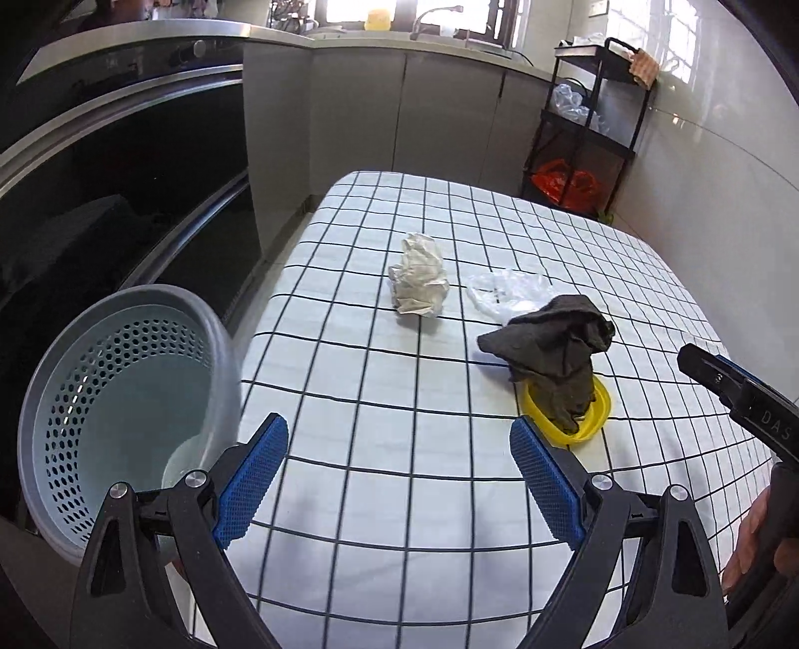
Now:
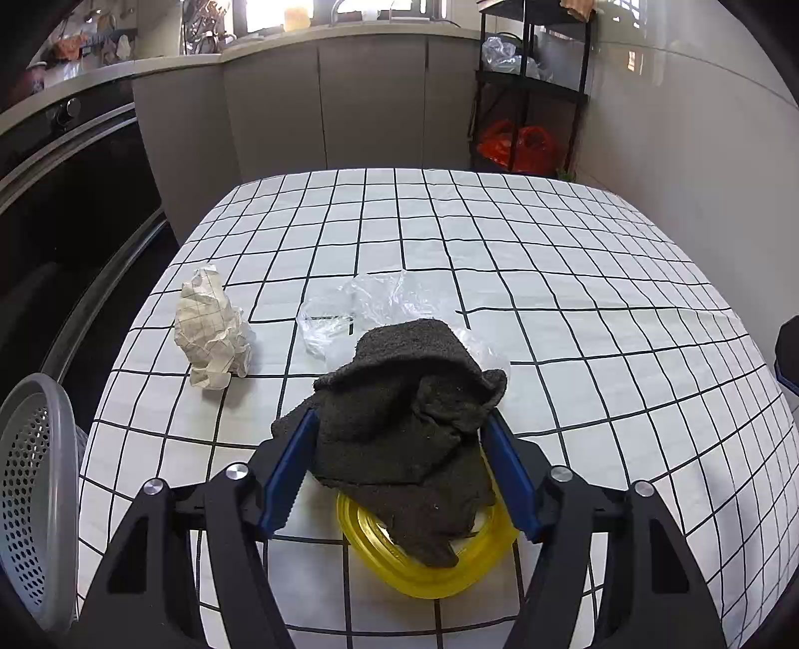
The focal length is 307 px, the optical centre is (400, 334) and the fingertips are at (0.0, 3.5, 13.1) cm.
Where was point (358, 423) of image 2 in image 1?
[550, 337]
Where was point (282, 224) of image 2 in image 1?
[417, 215]
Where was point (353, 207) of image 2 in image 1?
[469, 216]
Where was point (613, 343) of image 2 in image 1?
[640, 340]
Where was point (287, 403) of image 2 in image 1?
[470, 335]
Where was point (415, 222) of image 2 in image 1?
[517, 239]
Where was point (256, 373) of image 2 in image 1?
[440, 315]
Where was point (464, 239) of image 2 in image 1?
[551, 258]
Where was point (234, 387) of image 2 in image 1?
[427, 321]
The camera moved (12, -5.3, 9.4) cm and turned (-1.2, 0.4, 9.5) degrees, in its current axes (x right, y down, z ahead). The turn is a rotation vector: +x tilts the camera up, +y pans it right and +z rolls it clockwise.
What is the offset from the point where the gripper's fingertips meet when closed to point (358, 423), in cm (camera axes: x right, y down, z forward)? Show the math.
Match in image 1: (550, 337)
Lens distortion: too large to triangulate
Depth by eye ≈ 10.8 cm
Right of the camera ≈ -1.5 cm
Down from the camera ≈ 3.3 cm
Offset = (right, down, depth) - fingertips = (-1.5, 3.3, 10.8) - (0.0, 3.5, 13.1) = (-1.5, -0.2, -2.3) cm
Between the fingers? yes
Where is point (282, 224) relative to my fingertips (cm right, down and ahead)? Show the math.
Match in image 1: (417, 215)
Lens distortion: too large to triangulate
Depth by eye ≈ 29.9 cm
Right of the camera ≈ -12.7 cm
Down from the camera ≈ -11.8 cm
Offset = (right, down, depth) - fingertips = (-12.7, -11.8, 29.9) - (0.0, 3.5, 13.1) = (-12.7, -15.3, 16.8) cm
Between the fingers? no
